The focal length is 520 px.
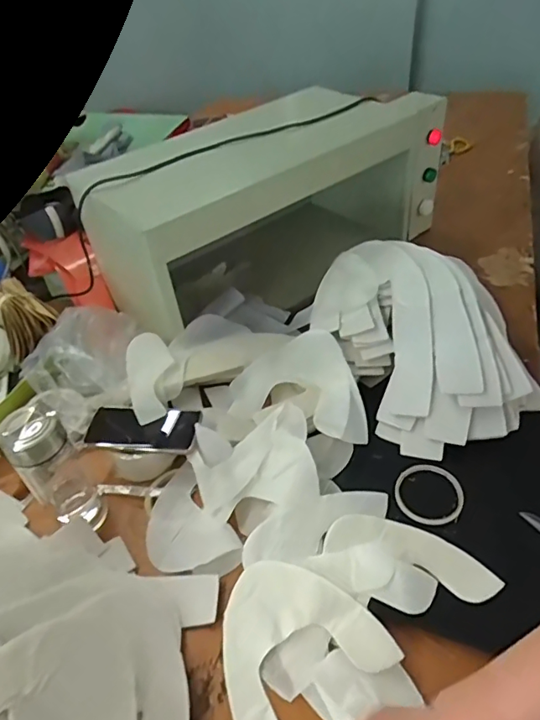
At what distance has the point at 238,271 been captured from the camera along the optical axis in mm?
1056

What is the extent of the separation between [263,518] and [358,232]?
798mm

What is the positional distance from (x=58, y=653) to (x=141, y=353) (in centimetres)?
42.9

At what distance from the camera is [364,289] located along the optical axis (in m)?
0.817

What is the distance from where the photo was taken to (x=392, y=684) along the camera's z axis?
51.7 centimetres

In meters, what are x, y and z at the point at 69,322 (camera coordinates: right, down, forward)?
(-0.338, -0.063, 0.867)

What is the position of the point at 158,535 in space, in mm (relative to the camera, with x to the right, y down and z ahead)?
(-144, 228, 668)

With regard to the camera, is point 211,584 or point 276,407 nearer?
point 211,584

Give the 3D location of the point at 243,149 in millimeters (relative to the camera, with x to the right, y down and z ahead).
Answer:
(-46, -367, 899)

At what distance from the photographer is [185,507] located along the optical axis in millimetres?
687

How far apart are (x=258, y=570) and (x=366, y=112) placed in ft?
2.612

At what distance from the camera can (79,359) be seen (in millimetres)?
790

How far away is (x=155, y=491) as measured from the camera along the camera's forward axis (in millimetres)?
719

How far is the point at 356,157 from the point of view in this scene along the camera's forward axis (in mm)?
869

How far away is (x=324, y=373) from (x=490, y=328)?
246 mm

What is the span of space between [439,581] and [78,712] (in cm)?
38.9

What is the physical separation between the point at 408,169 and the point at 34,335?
2.446ft

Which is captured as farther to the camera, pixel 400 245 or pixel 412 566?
pixel 400 245

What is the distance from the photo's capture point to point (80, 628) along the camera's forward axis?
0.502 meters

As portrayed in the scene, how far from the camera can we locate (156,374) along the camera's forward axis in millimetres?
789

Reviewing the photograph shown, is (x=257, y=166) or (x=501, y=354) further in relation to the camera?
(x=257, y=166)

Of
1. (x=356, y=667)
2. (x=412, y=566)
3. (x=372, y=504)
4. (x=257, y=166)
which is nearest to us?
(x=356, y=667)

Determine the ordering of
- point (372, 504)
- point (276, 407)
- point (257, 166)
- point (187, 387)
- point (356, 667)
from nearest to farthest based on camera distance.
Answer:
1. point (356, 667)
2. point (372, 504)
3. point (276, 407)
4. point (187, 387)
5. point (257, 166)
